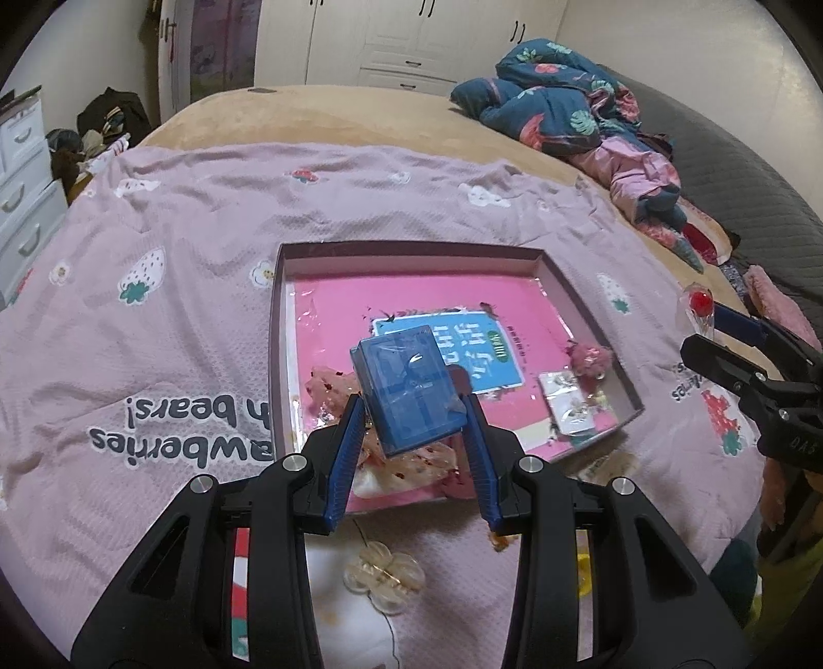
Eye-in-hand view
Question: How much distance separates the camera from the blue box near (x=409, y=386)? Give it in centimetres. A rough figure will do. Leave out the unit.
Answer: 11

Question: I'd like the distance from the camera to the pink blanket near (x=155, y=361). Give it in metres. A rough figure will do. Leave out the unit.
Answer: 0.19

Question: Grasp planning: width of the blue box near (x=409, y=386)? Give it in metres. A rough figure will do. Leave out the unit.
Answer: 0.03

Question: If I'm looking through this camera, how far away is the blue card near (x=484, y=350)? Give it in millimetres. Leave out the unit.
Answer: 281

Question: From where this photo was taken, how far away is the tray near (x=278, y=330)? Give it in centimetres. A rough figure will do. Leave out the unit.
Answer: 22

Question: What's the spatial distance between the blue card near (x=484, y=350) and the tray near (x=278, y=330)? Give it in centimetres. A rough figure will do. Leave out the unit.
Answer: 18

